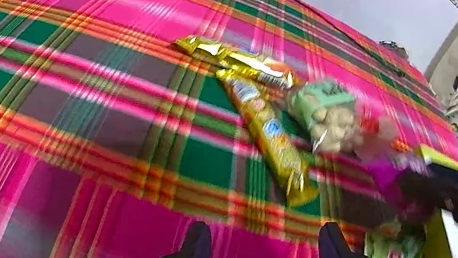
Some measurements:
1. How much distance separates the camera from the long gold snack bar seen at [286, 163]? In cm, please.
around 20.3 centimeters
2. How wide is the long gold snack bar seen at [286, 163], so I know how far to open the claw? In cm, please.
around 2.3 centimeters
